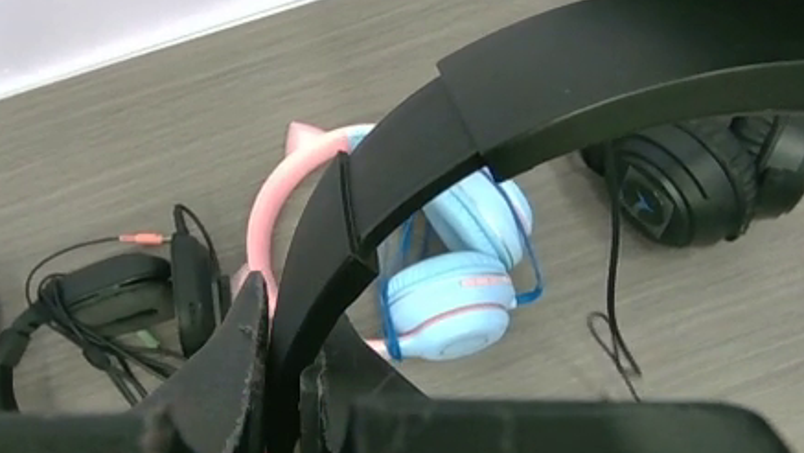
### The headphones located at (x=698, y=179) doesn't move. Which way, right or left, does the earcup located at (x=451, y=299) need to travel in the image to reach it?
right

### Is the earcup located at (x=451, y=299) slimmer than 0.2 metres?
yes

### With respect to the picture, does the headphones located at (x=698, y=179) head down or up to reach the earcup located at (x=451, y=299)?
down

